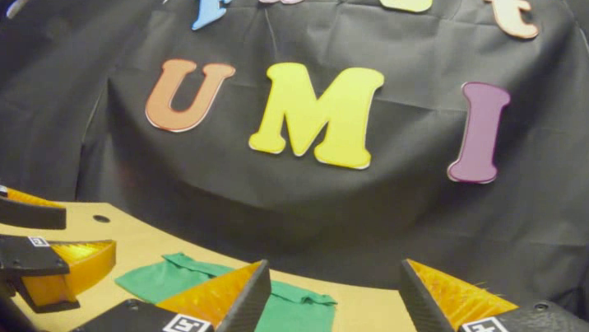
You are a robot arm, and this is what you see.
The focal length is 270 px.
**How far would I have to move to get from the point at (386,231) to the point at (209,217) in a straight line (cm)? Roughly is fine. Answer in JSON.**
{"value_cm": 52}

**How much distance separates the camera from the point at (164,69) (cm)? Roughly is fine. Answer in JSON.**
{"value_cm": 88}

**Measured from the camera, is the point at (170,275) farther than the point at (209,217)? Answer in JSON.**
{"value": false}

**Is the gap between the camera and the point at (386,231) smaller than 89 cm? Answer in JSON.**
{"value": true}

**The point at (380,326) further away than the point at (313,230)? Answer in JSON.**
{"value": false}

